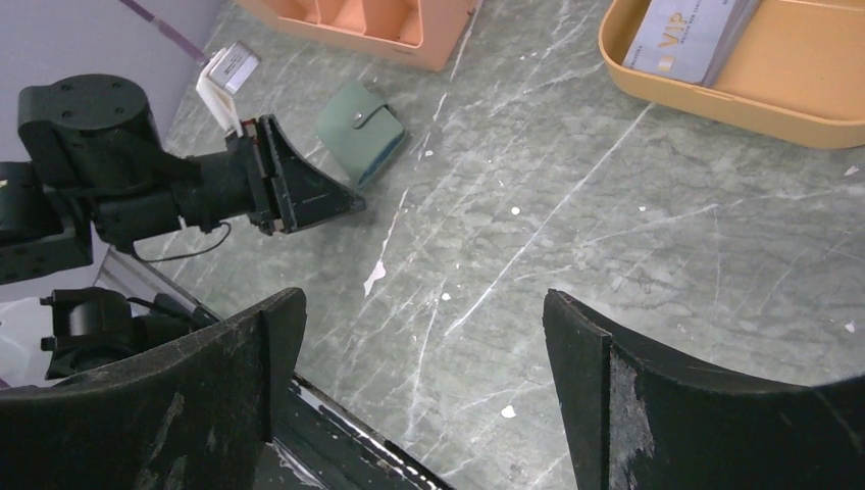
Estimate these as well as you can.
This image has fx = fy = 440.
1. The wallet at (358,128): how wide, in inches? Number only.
3.2
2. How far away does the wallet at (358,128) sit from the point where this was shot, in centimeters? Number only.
47.0
